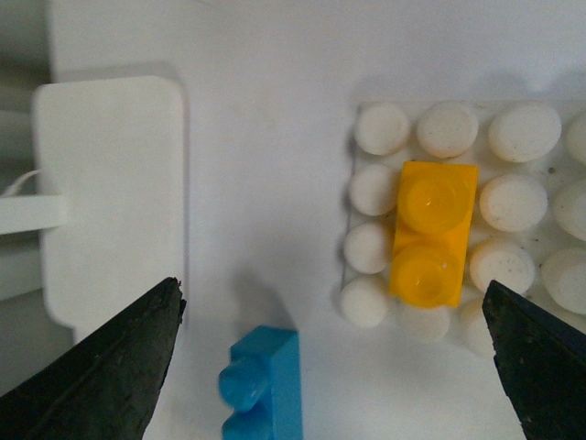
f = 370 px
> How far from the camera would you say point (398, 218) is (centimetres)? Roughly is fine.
About 18 cm
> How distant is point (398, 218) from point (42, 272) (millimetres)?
About 381 mm
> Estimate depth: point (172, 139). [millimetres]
About 266 mm
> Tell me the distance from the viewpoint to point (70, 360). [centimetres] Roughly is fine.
About 7 cm
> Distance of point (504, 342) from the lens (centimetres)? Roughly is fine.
About 9 cm
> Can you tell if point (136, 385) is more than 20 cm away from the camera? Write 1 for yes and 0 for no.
0
